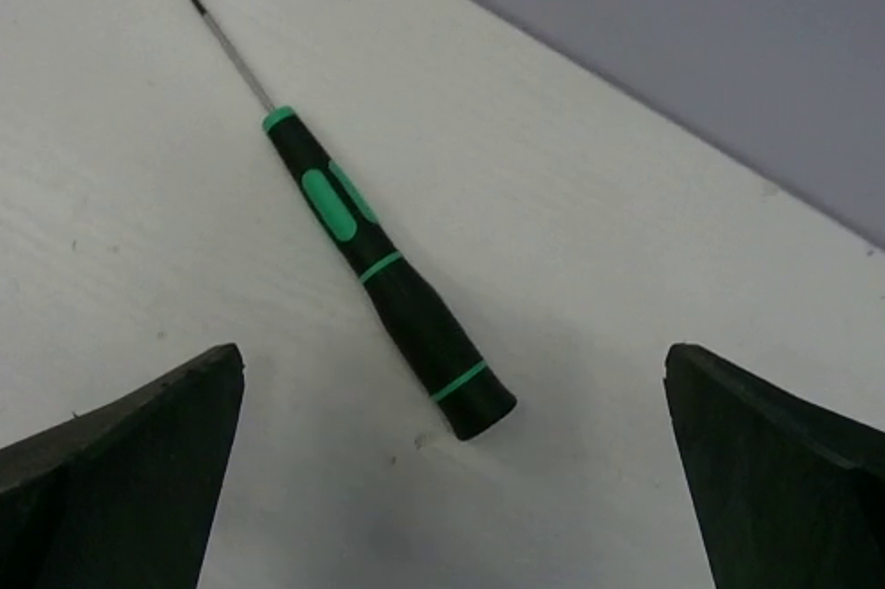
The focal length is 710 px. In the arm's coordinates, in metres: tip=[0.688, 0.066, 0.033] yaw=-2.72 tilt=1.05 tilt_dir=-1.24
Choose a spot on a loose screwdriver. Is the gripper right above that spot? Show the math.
Loose screwdriver: at (379, 266)
Going straight down, the gripper lands at: (433, 367)
Gap right in the image ≈ -0.014 m
Gap up in the image ≈ 0.025 m
Image right, in the arm's axes = (cos(yaw), sin(yaw)) = (cos(-2.72), sin(-2.72)) = (-0.912, -0.409)
Image up, in the arm's axes = (-sin(yaw), cos(yaw)) = (0.409, -0.912)
Move = gap right × image right + gap up × image up = -0.014 × (-0.912, -0.409) + 0.025 × (0.409, -0.912) = (0.023, -0.017) m
Target = tip + move = (0.688, 0.066) + (0.023, -0.017) = (0.711, 0.049) m
Length of the move = √(0.023² + (-0.017)²) = 0.029 m
Lined up (within 0.02 m)? 0.029 ≥ 0.02, so no
